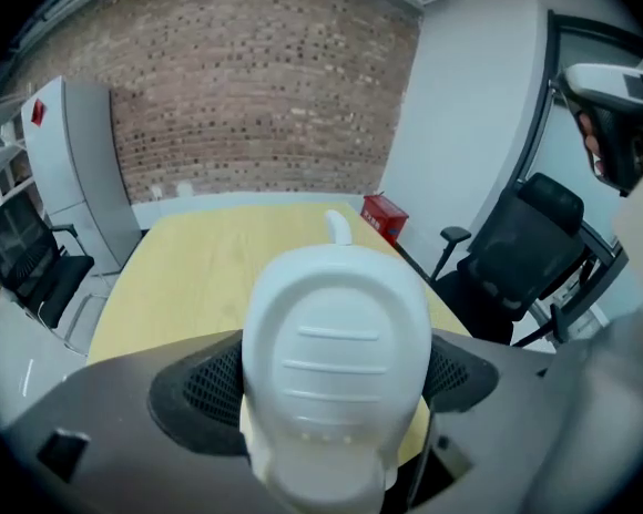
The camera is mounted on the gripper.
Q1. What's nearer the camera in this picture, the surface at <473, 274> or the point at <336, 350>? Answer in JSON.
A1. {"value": "point at <336, 350>"}

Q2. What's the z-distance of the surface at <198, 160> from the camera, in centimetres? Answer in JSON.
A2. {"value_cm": 108.1}

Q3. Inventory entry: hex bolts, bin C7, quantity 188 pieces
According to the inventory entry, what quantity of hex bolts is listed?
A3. The entry lists 188 pieces.

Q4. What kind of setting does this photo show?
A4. It shows an indoor office-like room with a brick wall and a light wood-coloured table.

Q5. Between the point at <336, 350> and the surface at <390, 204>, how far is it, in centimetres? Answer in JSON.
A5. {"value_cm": 128.3}

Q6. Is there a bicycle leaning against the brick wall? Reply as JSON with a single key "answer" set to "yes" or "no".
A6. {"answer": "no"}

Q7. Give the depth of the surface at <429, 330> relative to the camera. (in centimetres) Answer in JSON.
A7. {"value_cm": 6.3}

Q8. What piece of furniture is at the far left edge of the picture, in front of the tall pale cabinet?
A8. It is a black office chair with a metal frame.

